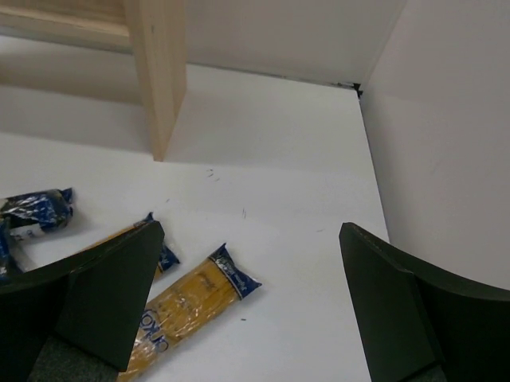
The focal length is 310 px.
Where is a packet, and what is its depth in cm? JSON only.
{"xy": [204, 292], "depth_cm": 37.7}
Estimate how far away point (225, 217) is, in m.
0.480
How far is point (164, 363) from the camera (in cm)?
35.6
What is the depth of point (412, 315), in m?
0.077
